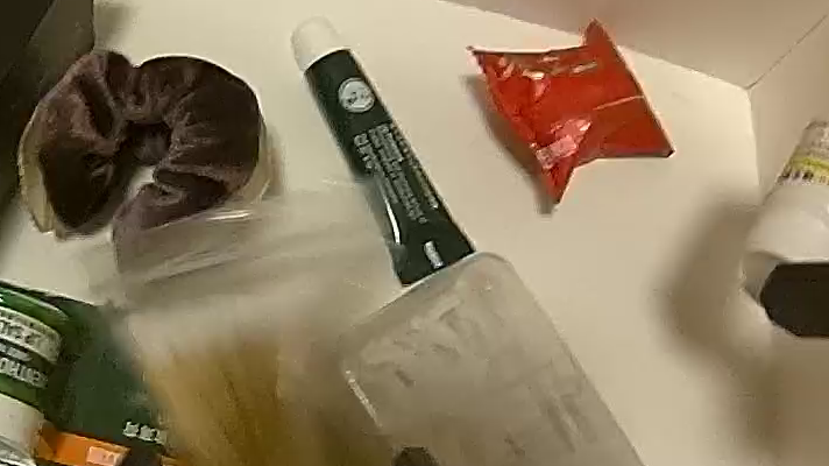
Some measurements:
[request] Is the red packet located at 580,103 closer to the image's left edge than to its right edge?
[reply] no
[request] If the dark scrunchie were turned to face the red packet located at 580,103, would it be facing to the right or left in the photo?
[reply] right
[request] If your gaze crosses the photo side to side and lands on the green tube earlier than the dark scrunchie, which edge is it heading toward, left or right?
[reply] left
